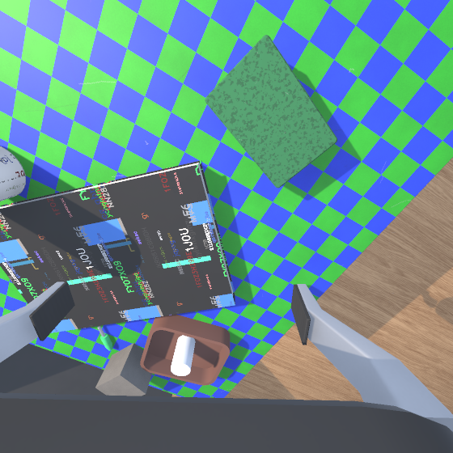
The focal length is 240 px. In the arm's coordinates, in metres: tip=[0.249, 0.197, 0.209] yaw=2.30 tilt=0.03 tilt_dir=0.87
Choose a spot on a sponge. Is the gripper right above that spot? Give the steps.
Sponge: at (271, 113)
Where the gripper would land: (206, 205)
Offset right in the picture ≈ 0.054 m
Offset up in the picture ≈ 0.077 m
Picture right, in the arm's axes = (cos(yaw), sin(yaw)) = (cos(2.30), sin(2.30)) = (-0.666, 0.746)
Picture up, in the arm's axes = (-sin(yaw), cos(yaw)) = (-0.746, -0.666)
Move = offset right × picture right + offset up × picture up = 0.054 × (-0.666, 0.746) + 0.077 × (-0.746, -0.666) = (-0.093, -0.011) m
Target = tip + move = (0.249, 0.197) + (-0.093, -0.011) = (0.156, 0.186) m
Distance to move = √((-0.093)² + (-0.011)²) = 0.094 m
Lined up (within 0.02 m)? 0.094 ≥ 0.02, so no
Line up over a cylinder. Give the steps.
Cylinder: at (183, 356)
Where the gripper would land: (206, 205)
Offset right in the picture ≈ -0.039 m
Offset up in the picture ≈ -0.193 m
Picture right, in the arm's axes = (cos(yaw), sin(yaw)) = (cos(2.30), sin(2.30)) = (-0.666, 0.746)
Picture up, in the arm's axes = (-sin(yaw), cos(yaw)) = (-0.746, -0.666)
Move = offset right × picture right + offset up × picture up = -0.039 × (-0.666, 0.746) + (-0.193) × (-0.746, -0.666) = (0.170, 0.099) m
Target = tip + move = (0.249, 0.197) + (0.170, 0.099) = (0.419, 0.296) m
Distance to move = √(0.170² + 0.099²) = 0.197 m
Lined up already (within 0.02 m)? 0.197 ≥ 0.02, so no
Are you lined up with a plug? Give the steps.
Plug: at (105, 339)
Where the gripper would land: (206, 205)
Offset right in the picture ≈ -0.150 m
Offset up in the picture ≈ -0.197 m
Picture right, in the arm's axes = (cos(yaw), sin(yaw)) = (cos(2.30), sin(2.30)) = (-0.666, 0.746)
Picture up, in the arm's axes = (-sin(yaw), cos(yaw)) = (-0.746, -0.666)
Move = offset right × picture right + offset up × picture up = -0.150 × (-0.666, 0.746) + (-0.197) × (-0.746, -0.666) = (0.247, 0.019) m
Target = tip + move = (0.249, 0.197) + (0.247, 0.019) = (0.496, 0.216) m
Distance to move = √(0.247² + 0.019²) = 0.248 m
Lined up (within 0.02 m)? 0.248 ≥ 0.02, so no
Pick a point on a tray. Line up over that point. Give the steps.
Tray: at (203, 353)
Where the gripper would land: (206, 205)
Offset right in the picture ≈ -0.019 m
Offset up in the picture ≈ -0.228 m
Picture right, in the arm's axes = (cos(yaw), sin(yaw)) = (cos(2.30), sin(2.30)) = (-0.666, 0.746)
Picture up, in the arm's axes = (-sin(yaw), cos(yaw)) = (-0.746, -0.666)
Move = offset right × picture right + offset up × picture up = -0.019 × (-0.666, 0.746) + (-0.228) × (-0.746, -0.666) = (0.183, 0.138) m
Target = tip + move = (0.249, 0.197) + (0.183, 0.138) = (0.432, 0.335) m
Distance to move = √(0.183² + 0.138²) = 0.229 m
Lined up already (within 0.02 m)? 0.229 ≥ 0.02, so no
